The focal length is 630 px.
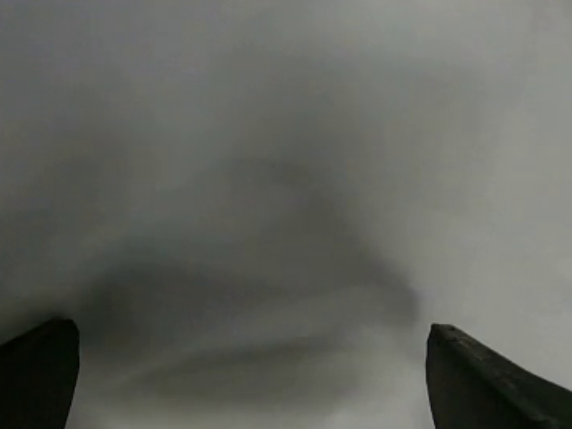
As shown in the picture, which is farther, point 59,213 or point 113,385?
point 113,385

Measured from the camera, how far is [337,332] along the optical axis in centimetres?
17.2

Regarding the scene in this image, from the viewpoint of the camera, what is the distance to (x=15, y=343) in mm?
122

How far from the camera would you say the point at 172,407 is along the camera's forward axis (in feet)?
0.583

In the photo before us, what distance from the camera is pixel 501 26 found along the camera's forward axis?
0.122 metres

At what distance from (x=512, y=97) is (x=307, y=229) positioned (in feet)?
0.171

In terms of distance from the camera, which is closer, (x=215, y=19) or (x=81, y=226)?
(x=215, y=19)

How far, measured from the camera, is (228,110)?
4.76 inches

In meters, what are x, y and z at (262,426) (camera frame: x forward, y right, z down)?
(0.194, -0.007, 0.067)

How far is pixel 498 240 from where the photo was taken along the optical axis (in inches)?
6.35

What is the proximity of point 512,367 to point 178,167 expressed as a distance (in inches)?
2.91

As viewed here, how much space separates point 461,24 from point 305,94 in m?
0.032

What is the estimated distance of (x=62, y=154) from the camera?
11.9 cm

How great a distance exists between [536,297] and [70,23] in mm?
143

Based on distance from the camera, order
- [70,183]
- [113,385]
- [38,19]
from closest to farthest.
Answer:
[38,19], [70,183], [113,385]

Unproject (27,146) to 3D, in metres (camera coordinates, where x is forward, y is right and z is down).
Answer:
(0.117, -0.048, -0.013)

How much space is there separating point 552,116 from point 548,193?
0.075 ft

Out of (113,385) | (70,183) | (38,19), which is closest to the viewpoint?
(38,19)

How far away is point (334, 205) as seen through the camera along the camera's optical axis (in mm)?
142

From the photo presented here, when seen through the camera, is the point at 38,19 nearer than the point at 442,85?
Yes

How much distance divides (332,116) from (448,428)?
0.224 ft

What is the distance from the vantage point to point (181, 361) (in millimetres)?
165

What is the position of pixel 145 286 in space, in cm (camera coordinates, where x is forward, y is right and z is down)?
(14.5, -3.3, 1.7)
